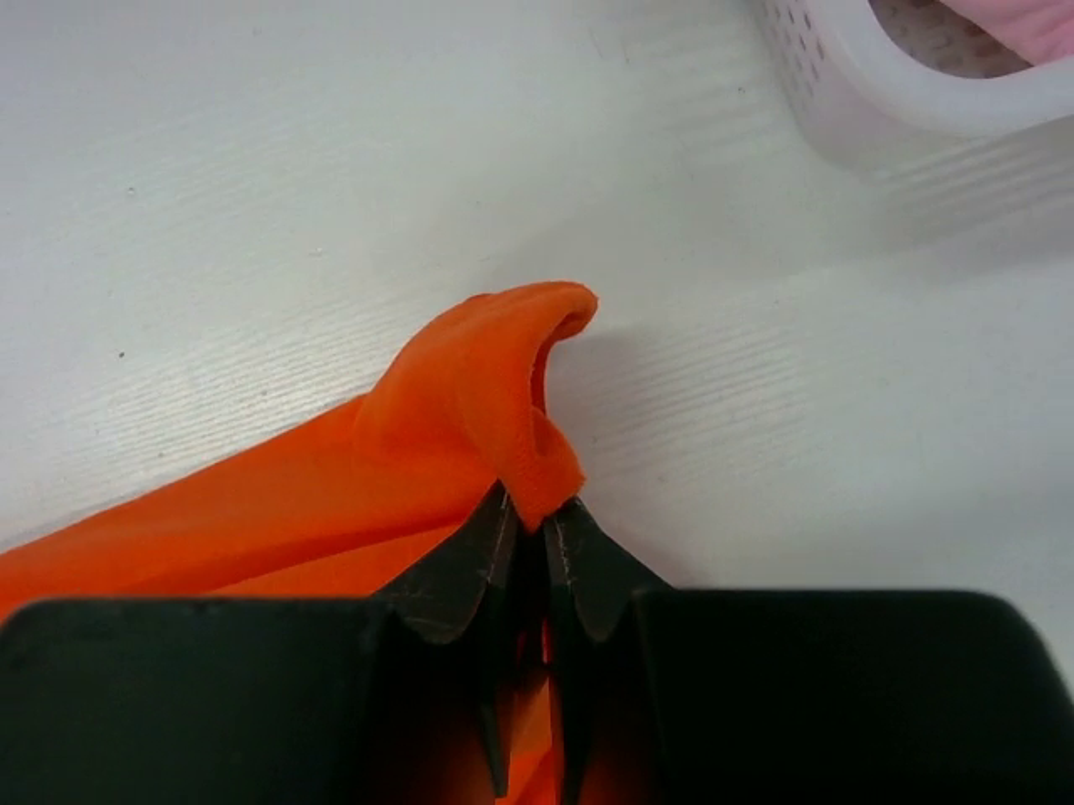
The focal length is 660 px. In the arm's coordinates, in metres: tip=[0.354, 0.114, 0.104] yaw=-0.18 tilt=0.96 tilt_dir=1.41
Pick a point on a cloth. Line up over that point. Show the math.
Cloth: pixel (326, 510)
Spot straight below the gripper: (531, 492)
Gap right in the image: about -0.080 m
Gap up in the image: about -0.009 m
Image right, in the arm's axes = (cos(yaw), sin(yaw)) = (cos(-0.18), sin(-0.18)) = (0.984, -0.179)
Image up, in the arm's axes = (-sin(yaw), cos(yaw)) = (0.179, 0.984)
Move = gap right * image right + gap up * image up = -0.080 * (0.984, -0.179) + (-0.009) * (0.179, 0.984) = (-0.080, 0.005) m
New position = tip + move = (0.354, 0.114) + (-0.080, 0.005) = (0.274, 0.119) m
Distance to move = sqrt((-0.080)^2 + 0.005^2) = 0.080 m
Lined up before moving (within 0.02 m)? 0.080 >= 0.02, so no
